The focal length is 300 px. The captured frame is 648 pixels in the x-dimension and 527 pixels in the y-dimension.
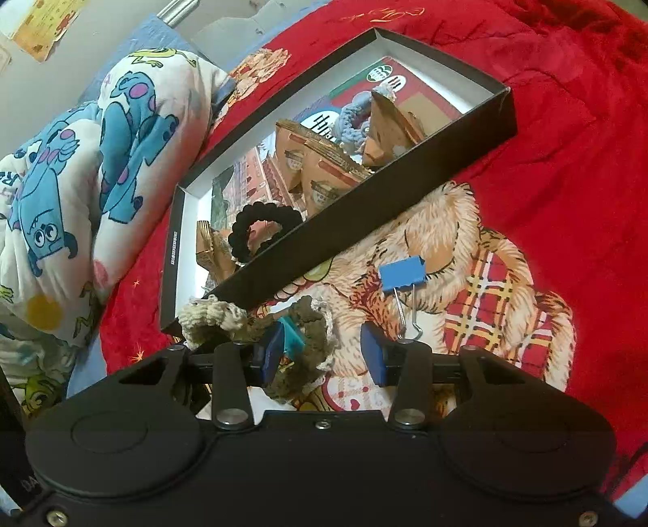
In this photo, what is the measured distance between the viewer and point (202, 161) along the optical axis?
353 mm

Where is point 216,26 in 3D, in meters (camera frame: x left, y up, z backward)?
(0.413, 0.892, -0.873)

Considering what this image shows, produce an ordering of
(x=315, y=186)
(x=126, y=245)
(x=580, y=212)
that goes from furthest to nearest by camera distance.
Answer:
(x=126, y=245)
(x=315, y=186)
(x=580, y=212)

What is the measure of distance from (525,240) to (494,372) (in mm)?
92

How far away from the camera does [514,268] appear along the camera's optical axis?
131 millimetres

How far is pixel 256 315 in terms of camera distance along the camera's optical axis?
22.4cm

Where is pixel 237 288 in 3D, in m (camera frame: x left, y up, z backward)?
(0.061, -0.024, -0.209)

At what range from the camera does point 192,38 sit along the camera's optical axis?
869 millimetres

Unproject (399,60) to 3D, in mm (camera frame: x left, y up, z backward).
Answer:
(-81, 205, -264)

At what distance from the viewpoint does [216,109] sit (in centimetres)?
57.4

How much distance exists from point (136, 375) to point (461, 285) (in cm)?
15.1

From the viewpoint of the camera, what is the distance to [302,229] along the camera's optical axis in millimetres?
184

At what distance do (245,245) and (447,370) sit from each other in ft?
0.628

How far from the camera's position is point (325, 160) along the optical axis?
0.634ft

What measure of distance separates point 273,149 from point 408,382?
298 mm

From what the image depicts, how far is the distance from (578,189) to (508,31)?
20.1 cm

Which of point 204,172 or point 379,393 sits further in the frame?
point 204,172

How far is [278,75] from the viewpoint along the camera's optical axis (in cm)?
45.2

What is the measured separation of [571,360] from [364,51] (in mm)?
346

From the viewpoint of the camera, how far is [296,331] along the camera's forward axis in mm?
168

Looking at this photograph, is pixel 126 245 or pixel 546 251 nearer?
pixel 546 251

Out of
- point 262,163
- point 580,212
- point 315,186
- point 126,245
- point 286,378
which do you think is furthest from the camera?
point 126,245

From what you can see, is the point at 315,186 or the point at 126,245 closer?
the point at 315,186
